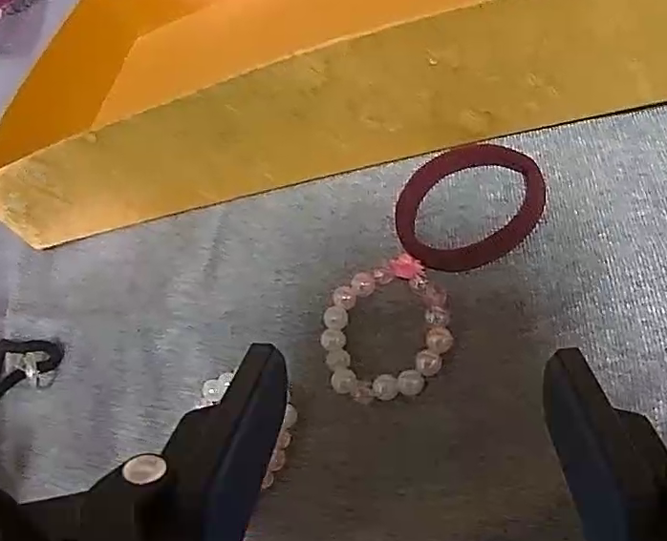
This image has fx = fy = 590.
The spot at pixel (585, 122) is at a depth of 195 mm.
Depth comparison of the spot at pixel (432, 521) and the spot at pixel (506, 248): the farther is the spot at pixel (506, 248).
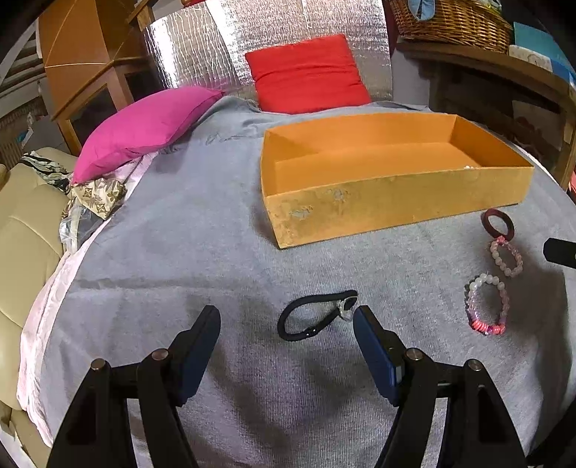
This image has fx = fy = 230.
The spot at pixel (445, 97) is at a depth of 761 mm.
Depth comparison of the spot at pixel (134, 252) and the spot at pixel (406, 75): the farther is the spot at pixel (406, 75).
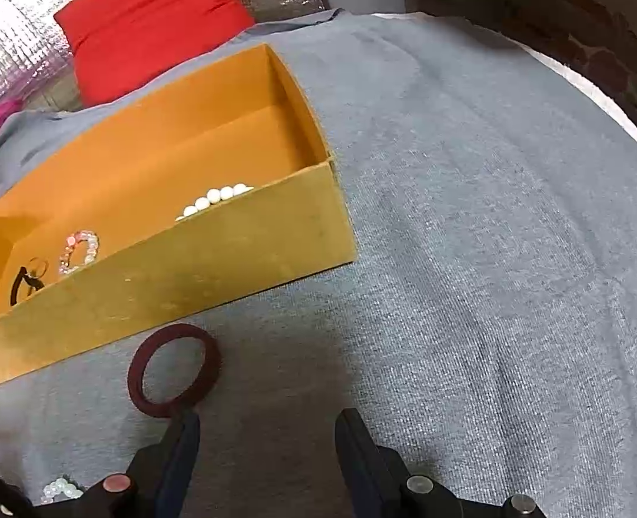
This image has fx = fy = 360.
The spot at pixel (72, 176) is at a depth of 293 mm.
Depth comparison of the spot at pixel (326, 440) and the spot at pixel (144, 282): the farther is the spot at pixel (144, 282).
